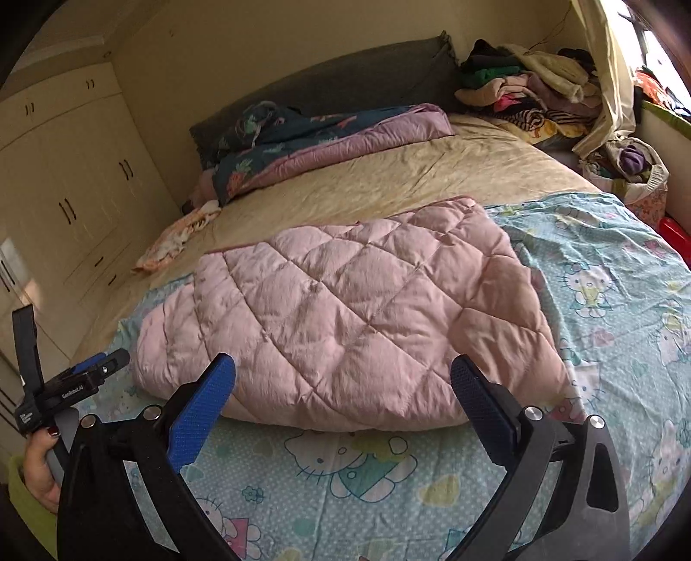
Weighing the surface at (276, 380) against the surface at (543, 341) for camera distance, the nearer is the surface at (543, 341).
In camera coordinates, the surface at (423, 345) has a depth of 8 inches.
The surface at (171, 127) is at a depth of 70 inches.
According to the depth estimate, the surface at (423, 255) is 10 inches from the camera.
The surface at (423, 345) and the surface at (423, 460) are 4 inches apart.
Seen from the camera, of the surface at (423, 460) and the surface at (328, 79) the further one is the surface at (328, 79).
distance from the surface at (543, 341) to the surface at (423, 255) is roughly 6 inches
